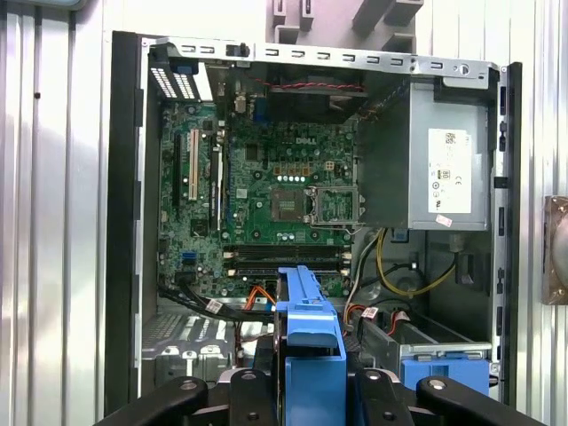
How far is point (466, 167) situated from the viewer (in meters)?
0.331

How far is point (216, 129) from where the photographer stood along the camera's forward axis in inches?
17.46

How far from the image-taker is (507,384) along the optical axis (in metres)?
0.323

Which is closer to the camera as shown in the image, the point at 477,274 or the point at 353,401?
the point at 353,401

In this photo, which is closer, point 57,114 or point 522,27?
point 57,114

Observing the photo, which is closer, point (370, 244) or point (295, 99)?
point (295, 99)

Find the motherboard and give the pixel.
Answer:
[267, 196]

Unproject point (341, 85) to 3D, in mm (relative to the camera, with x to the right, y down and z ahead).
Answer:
(54, -122, 322)

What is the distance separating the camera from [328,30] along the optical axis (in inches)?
18.64

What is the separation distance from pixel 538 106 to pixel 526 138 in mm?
53

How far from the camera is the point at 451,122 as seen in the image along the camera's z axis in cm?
33.0

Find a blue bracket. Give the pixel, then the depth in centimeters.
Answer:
(444, 367), 31.7 centimeters

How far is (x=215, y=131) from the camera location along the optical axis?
0.443m

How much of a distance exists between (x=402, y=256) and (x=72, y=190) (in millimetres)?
443

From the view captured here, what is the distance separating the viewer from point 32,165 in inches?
17.24

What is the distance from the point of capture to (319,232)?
460mm

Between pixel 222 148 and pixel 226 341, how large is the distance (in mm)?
199

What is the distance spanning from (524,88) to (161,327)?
0.593 m

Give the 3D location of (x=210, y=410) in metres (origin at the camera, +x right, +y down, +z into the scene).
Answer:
(-0.021, 0.055, 0.100)
